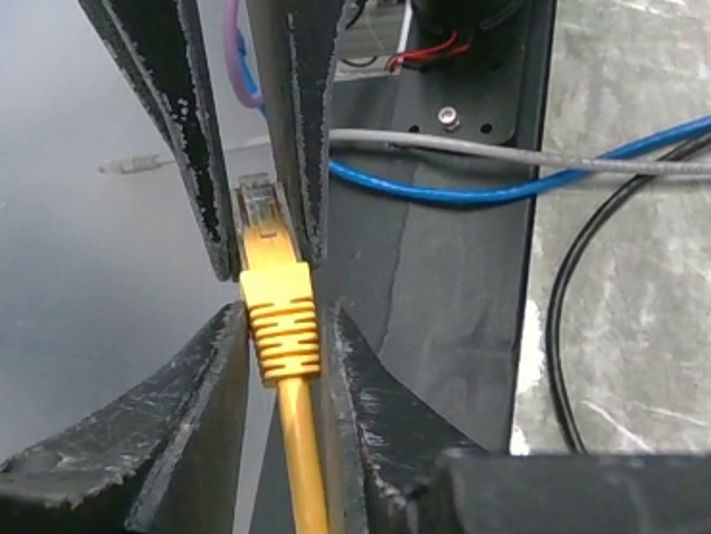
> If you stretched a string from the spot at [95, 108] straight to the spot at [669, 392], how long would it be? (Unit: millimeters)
413 millimeters
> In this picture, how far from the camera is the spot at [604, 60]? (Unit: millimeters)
401 millimeters
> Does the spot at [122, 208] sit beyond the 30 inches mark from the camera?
no
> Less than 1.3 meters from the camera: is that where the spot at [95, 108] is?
yes
